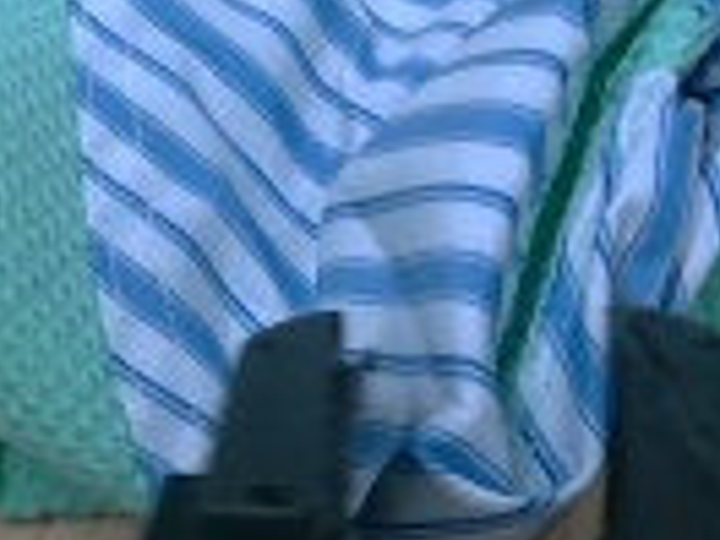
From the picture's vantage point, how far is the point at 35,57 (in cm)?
12.8

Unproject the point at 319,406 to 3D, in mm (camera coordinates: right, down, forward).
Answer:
(-3, 10, 83)

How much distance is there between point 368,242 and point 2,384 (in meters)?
0.04

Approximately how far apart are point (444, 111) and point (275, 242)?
0.95 inches

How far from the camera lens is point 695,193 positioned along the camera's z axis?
0.12 metres

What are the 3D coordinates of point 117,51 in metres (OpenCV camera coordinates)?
(-0.027, -0.024, 0.133)

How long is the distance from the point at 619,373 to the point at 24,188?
0.222 ft

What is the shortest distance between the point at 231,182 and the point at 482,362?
0.137 feet

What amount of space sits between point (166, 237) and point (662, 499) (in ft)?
0.19

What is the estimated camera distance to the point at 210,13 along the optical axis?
0.460 feet

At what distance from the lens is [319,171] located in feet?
0.45

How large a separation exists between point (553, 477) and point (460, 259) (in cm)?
2.0

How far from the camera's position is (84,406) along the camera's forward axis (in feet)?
0.37

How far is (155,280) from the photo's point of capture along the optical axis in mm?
117

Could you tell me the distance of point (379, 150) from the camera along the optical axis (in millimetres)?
116

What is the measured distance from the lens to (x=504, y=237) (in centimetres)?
10.0

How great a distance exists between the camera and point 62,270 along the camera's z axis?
117 mm

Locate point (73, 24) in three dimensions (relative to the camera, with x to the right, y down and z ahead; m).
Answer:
(-0.032, -0.027, 0.135)
